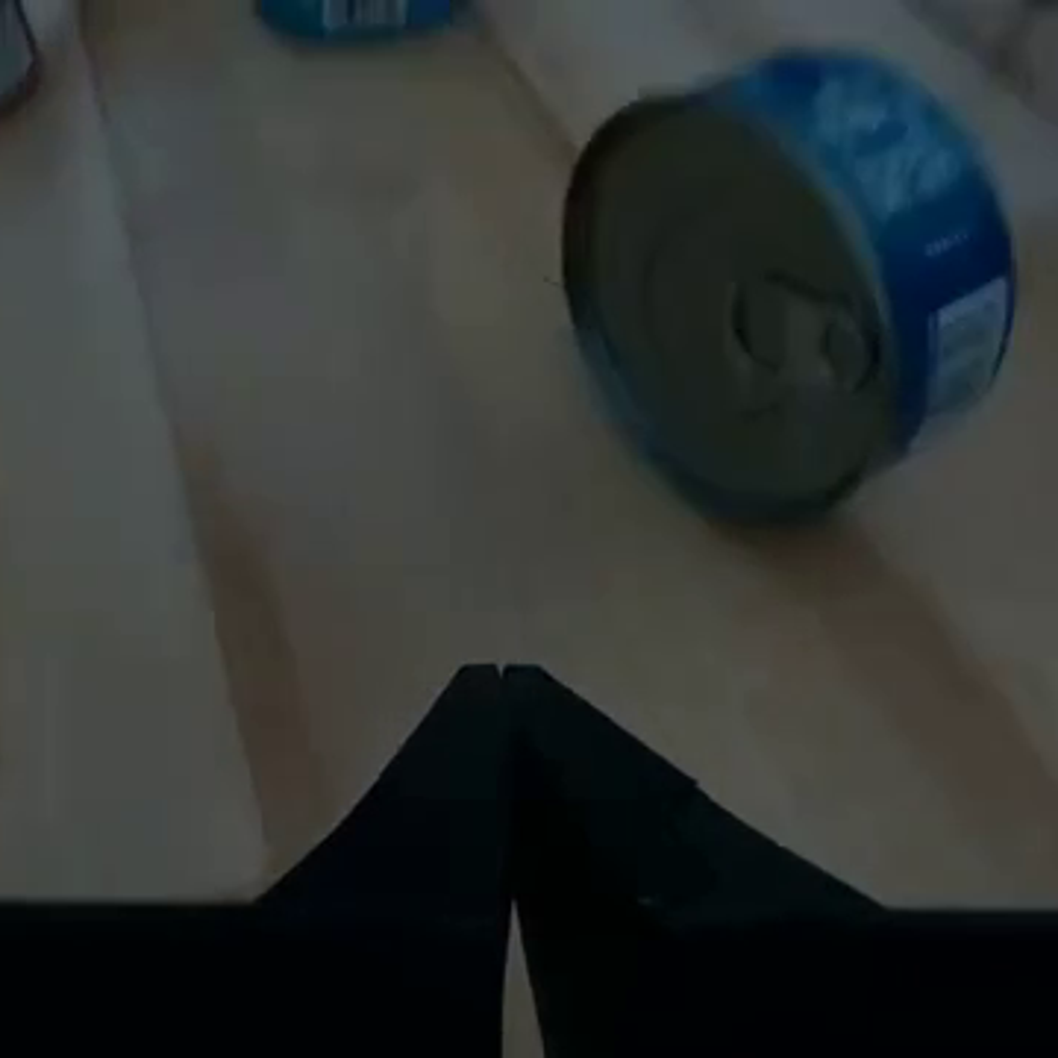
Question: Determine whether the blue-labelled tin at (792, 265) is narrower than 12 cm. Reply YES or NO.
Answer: YES

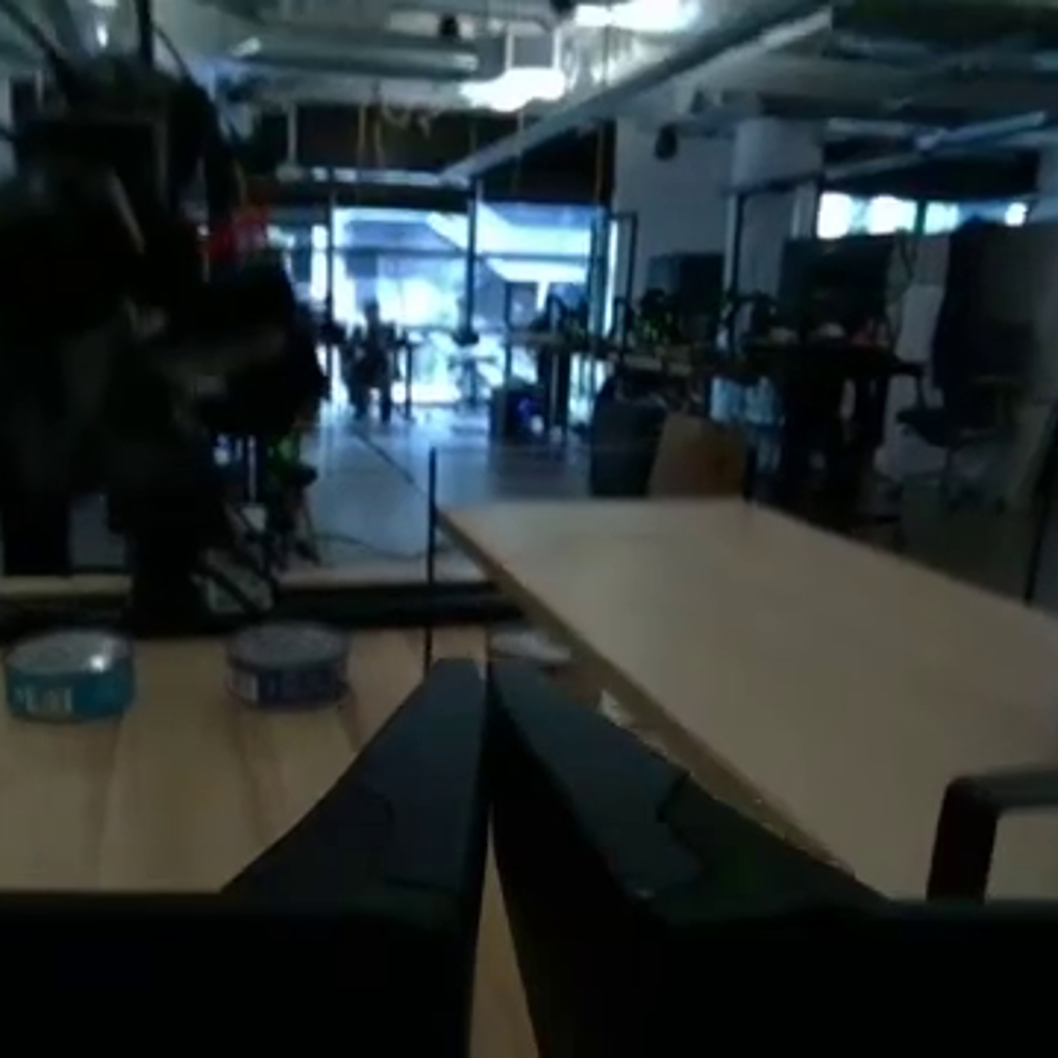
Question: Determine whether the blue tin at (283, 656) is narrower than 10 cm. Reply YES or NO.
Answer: YES

